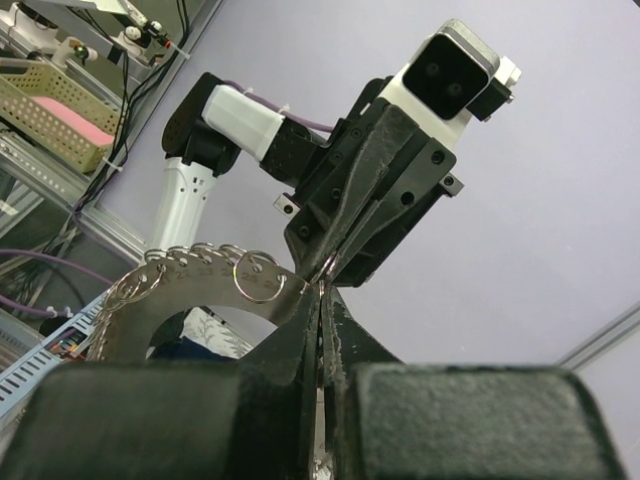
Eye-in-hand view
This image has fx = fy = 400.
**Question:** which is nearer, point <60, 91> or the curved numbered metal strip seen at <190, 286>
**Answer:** The curved numbered metal strip seen at <190, 286>.

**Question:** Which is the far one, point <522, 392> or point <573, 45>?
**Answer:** Point <573, 45>.

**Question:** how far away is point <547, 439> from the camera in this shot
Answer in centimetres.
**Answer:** Approximately 3.0 centimetres.

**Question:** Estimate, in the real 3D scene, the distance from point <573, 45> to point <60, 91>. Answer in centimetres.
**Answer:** Approximately 116.1 centimetres.

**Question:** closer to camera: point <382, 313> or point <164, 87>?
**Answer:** Point <164, 87>.

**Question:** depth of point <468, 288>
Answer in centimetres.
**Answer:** Approximately 83.3 centimetres.

